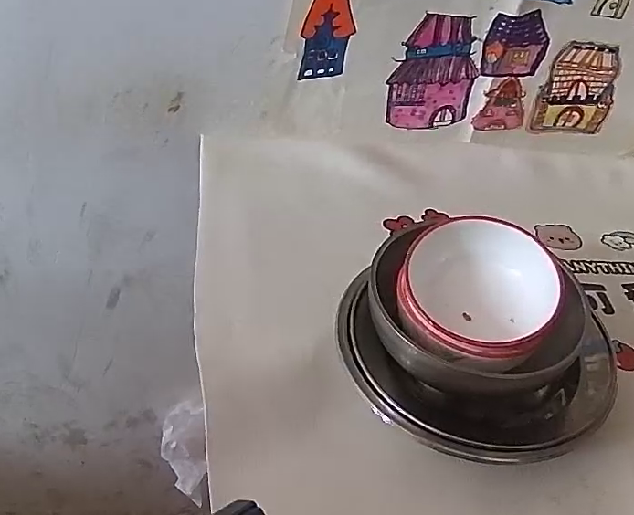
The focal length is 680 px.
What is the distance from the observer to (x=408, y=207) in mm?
527

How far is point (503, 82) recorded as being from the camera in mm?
587

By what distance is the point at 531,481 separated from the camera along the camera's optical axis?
0.340 m

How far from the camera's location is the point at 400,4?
530 millimetres

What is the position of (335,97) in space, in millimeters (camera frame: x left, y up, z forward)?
(-12, 138, 580)

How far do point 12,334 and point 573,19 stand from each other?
2.090ft

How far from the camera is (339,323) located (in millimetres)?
380

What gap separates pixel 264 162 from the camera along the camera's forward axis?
1.817ft

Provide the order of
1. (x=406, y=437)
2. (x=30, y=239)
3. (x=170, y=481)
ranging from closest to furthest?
(x=406, y=437) < (x=30, y=239) < (x=170, y=481)

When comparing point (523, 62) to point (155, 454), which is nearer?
point (523, 62)

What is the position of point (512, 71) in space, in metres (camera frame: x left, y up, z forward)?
(-0.168, 0.170, 0.580)

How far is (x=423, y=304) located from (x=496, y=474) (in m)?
0.100

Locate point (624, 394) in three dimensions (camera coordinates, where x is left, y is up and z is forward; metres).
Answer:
(-0.193, -0.085, 0.394)

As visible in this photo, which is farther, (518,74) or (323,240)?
(518,74)

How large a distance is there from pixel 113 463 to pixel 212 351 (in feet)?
1.828

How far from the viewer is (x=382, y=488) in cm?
33.2

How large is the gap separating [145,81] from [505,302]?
13.92 inches

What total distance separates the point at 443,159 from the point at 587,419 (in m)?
0.307

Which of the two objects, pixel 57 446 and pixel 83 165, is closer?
pixel 83 165

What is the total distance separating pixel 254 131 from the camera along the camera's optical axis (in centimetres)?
58.8

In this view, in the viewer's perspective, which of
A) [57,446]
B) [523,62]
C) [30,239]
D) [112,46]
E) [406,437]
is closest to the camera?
[406,437]

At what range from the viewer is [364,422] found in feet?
1.191

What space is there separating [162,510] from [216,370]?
671 millimetres
